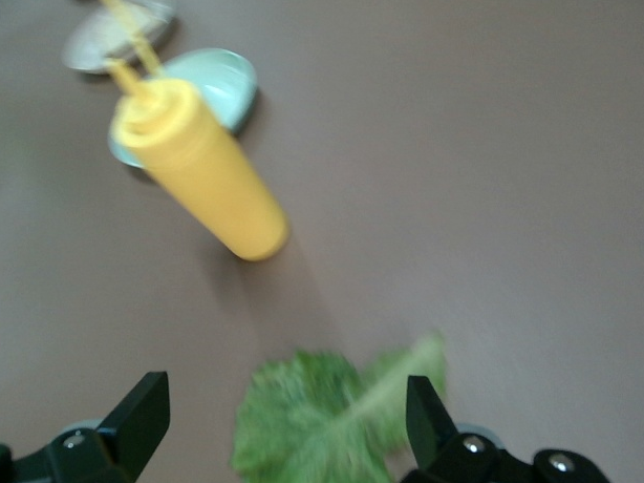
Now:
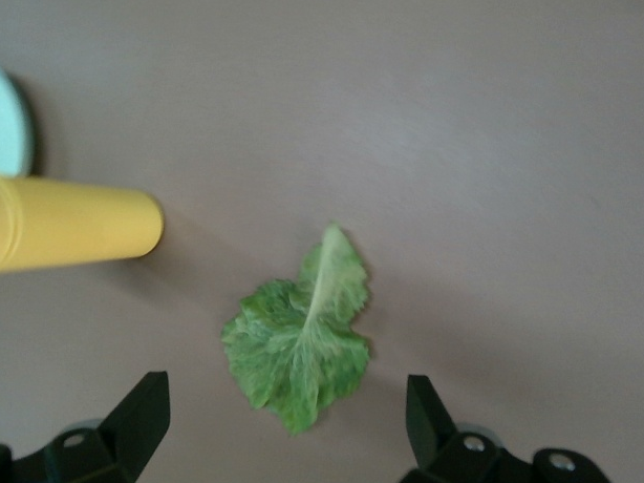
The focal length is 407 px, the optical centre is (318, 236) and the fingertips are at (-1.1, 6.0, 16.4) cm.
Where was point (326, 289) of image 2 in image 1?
[388, 396]
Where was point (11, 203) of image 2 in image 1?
[208, 134]
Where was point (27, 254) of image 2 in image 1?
[186, 176]
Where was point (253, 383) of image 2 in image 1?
[248, 439]
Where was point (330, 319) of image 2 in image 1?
[371, 431]
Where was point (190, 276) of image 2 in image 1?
[269, 303]
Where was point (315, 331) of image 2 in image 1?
[348, 430]
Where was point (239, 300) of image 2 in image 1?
[295, 350]
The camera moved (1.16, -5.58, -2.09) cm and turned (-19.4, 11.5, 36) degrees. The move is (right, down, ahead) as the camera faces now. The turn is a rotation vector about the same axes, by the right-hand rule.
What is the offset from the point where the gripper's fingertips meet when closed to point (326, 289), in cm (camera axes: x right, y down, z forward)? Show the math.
In image 1: (388, 396)
Lens distortion: small
Corrected for the turn = (388, 396) rotated by (19.4, -11.5, -36) degrees = (342, 215)
Disparity in y = 215 − 289 = -74 px
Pixels from centre = 215 − 236 = -21 px
Depth = (focal length × move down − pixels from centre × move ahead) / disparity = (407 × (-5.58) − (-21) × (-2.09)) / (-74) = (-2271.06 − 43.89) / (-74) = -2314.95 / (-74) = 31.3 cm
Right of the camera = (x − centre x) × depth / focal length = (326 − 318) × 31.3 / 407 = 0.6 cm
Down from the camera = (y − centre y) × depth / focal length = (289 − 236) × 31.3 / 407 = 4.1 cm
From the fingertips = (right, down, depth) − fingertips = (0.6, 4.1, 31.3) − (-1.1, 6.0, 16.4) = (1.7, -1.9, 14.9) cm
If I closed now, would that point be between the fingertips? no
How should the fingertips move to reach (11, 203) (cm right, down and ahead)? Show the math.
In image 1: (208, 134)
Lens distortion: small
Corrected for the turn = (208, 134) rotated by (19.4, -11.5, -36) degrees = (0, 98)
Disparity in y = 98 − 203 = -105 px
Pixels from centre = 98 − 236 = -138 px
Depth = (focal length × move down − pixels from centre × move ahead) / disparity = (407 × (-5.58) − (-138) × (-2.09)) / (-105) = (-2271.06 − 288.42) / (-105) = -2559.48 / (-105) = 24.4 cm
Right of the camera ≈ -18.7 cm
Down from the camera ≈ -2.0 cm
From the fingertips = (right, down, depth) − fingertips = (-18.7, -2.0, 24.4) − (-1.1, 6.0, 16.4) = (-17.6, -8.0, 8.0) cm
If I closed now, would that point be between the fingertips? no
